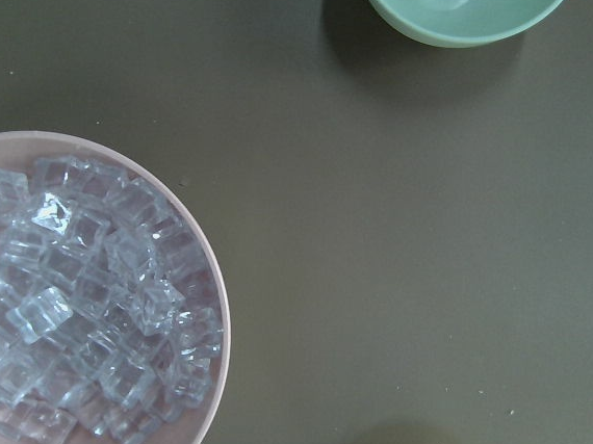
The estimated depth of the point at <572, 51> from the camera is 32.6cm.
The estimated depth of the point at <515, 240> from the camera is 32.9cm.
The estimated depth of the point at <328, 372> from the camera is 33.3cm.
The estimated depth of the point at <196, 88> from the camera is 33.0cm.
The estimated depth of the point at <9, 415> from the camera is 28.3cm.
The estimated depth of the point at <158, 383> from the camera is 28.2cm.
